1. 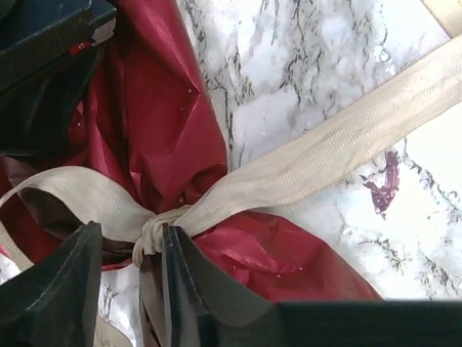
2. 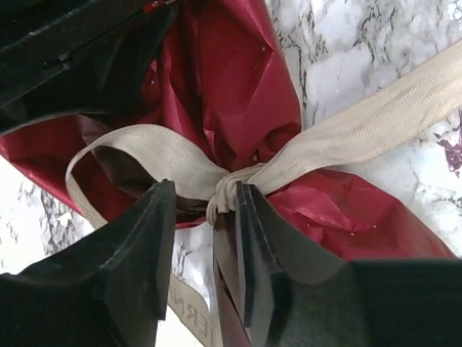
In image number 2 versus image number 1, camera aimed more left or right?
Left.
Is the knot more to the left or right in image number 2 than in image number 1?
Right.
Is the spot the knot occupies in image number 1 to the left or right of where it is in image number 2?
Left.
